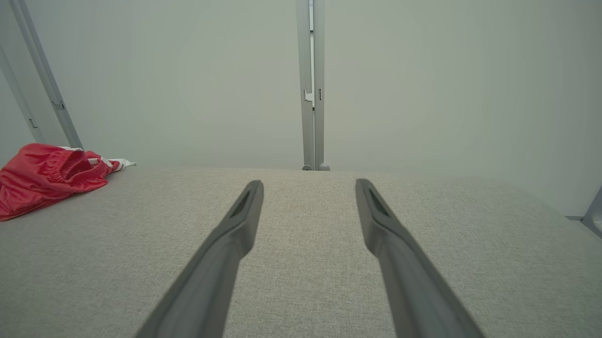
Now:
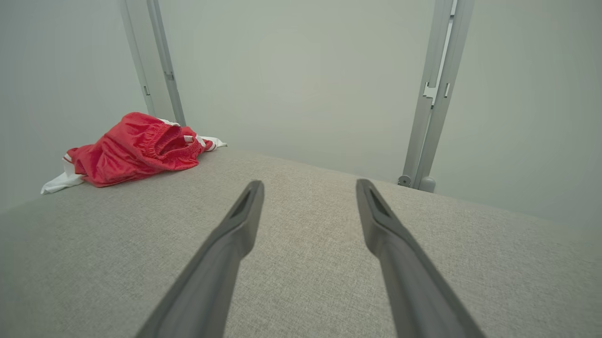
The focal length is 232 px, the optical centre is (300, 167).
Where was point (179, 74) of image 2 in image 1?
[70, 102]
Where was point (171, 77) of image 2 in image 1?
[61, 106]
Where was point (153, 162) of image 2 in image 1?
[61, 186]
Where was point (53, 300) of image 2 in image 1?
out of view
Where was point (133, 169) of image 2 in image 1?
[40, 196]
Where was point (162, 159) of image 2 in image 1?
[70, 183]
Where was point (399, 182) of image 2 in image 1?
[302, 171]
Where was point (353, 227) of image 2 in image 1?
hidden
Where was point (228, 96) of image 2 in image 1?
[131, 119]
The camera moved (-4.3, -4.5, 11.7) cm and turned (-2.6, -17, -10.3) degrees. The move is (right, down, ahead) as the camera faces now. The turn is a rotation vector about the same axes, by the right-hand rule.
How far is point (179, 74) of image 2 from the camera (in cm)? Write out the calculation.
Same point in image 1: (70, 102)
Lens distortion: too large to triangulate
Depth ~ 95.8 cm
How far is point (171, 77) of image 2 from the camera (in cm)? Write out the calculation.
Same point in image 1: (61, 106)
Lens distortion: too large to triangulate
Depth ~ 98.0 cm
